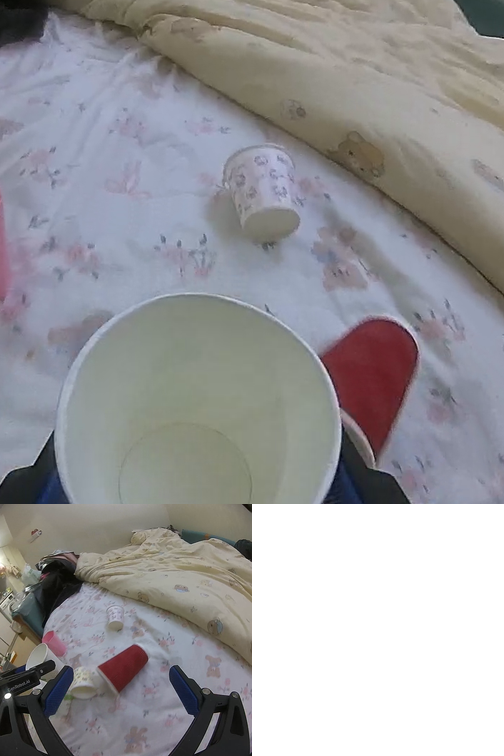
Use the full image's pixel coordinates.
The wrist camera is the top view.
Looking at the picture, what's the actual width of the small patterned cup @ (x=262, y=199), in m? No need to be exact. 0.06 metres.
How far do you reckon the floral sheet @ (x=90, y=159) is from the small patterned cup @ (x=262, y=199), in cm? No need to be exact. 18 centimetres.
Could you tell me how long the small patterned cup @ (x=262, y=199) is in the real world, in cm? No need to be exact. 9 centimetres.
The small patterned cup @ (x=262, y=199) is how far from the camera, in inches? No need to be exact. 14 inches.
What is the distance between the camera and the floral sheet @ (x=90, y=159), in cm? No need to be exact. 42 centimetres.
